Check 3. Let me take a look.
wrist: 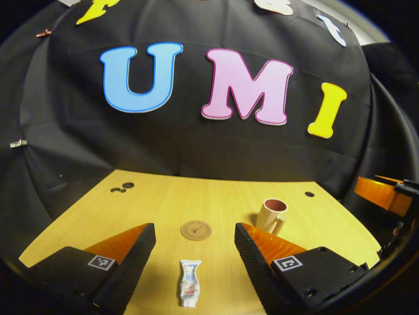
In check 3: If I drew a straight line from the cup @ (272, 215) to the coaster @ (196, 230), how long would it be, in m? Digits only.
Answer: 0.213
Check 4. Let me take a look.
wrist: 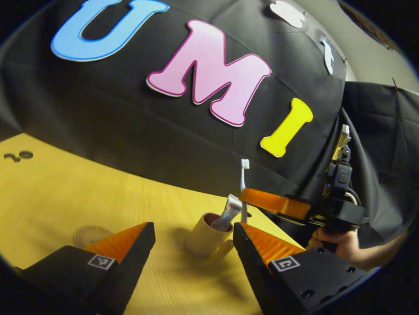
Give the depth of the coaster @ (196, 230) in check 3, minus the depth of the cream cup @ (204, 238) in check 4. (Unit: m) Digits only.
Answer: 0.107
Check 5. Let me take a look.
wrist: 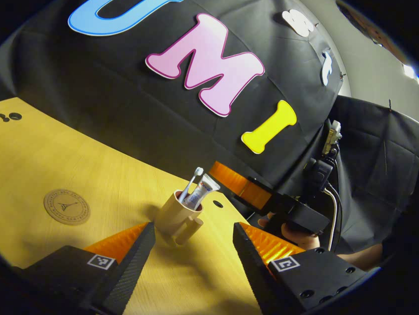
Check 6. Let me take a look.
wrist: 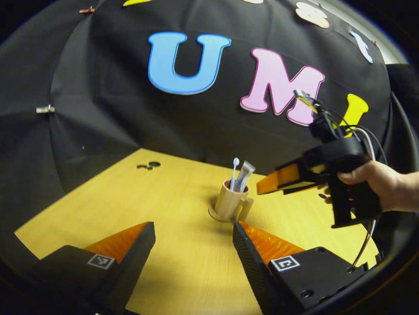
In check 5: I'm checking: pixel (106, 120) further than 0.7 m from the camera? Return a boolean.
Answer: false
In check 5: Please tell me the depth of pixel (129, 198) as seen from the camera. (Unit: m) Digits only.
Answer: 0.355
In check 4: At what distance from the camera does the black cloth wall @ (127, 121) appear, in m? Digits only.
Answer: 0.418
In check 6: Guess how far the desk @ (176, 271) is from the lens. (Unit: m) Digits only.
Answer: 0.233
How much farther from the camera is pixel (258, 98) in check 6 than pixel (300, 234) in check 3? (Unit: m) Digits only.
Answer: 0.180
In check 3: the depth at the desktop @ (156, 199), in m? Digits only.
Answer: 0.521
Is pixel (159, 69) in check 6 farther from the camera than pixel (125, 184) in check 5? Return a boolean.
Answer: true
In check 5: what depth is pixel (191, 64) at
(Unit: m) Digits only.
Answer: 0.417
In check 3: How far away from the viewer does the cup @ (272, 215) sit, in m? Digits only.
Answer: 0.378
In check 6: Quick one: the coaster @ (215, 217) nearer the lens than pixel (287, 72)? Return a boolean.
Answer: true
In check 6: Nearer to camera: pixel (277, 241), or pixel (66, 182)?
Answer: pixel (277, 241)
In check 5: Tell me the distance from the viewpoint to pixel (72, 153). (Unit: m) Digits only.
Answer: 0.318
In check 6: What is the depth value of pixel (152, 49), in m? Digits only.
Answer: 0.489
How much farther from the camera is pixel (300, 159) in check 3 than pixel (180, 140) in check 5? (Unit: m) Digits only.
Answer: 0.123
